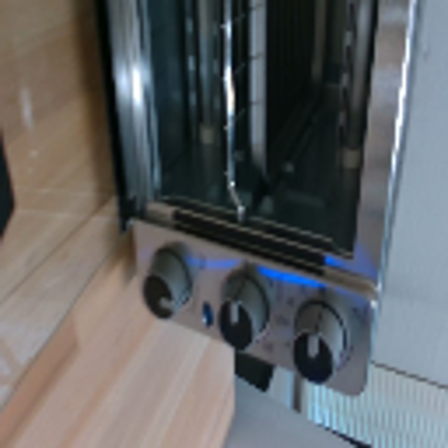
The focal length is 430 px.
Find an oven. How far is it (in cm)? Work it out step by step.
Pixel: (267, 232)
Opposite edges: (120, 197), (390, 197)
Apparent size = 390 − 120 = 270 px
Actual size ≈ 20.3 cm
Depth = focal length × actual size / apparent size = 430 × 20.3 / 270 = 32.3 cm
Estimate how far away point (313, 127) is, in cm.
43.2
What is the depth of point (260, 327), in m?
0.321
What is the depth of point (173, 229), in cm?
34.6
